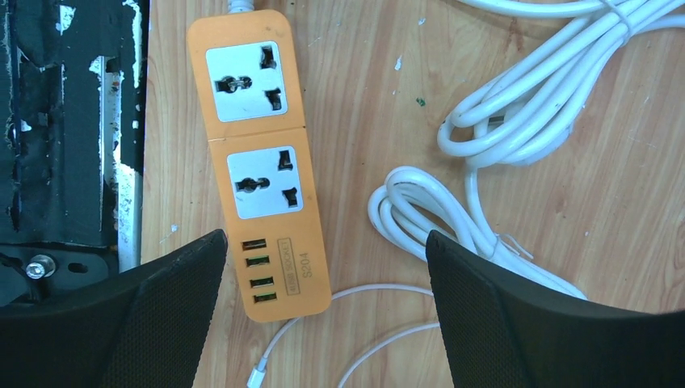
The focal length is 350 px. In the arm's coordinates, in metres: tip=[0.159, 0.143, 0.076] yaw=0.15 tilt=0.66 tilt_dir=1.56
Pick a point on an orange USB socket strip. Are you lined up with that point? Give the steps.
Orange USB socket strip: pixel (241, 44)
Going straight down, the gripper lands at: (320, 214)
Error right in the picture ≈ -0.035 m
Error up in the picture ≈ 0.083 m
Picture right, in the arm's axes = (cos(yaw), sin(yaw)) = (cos(0.15), sin(0.15)) = (0.989, 0.149)
Picture up, in the arm's axes = (-sin(yaw), cos(yaw)) = (-0.149, 0.989)
Move = error right · picture right + error up · picture up = -0.035 · (0.989, 0.149) + 0.083 · (-0.149, 0.989) = (-0.047, 0.077) m
Target = tip + move = (0.159, 0.143) + (-0.047, 0.077) = (0.112, 0.220) m
Distance to move = √((-0.047)² + 0.077²) = 0.090 m
Lined up (within 0.02 m)? 0.090 ≥ 0.02, so no
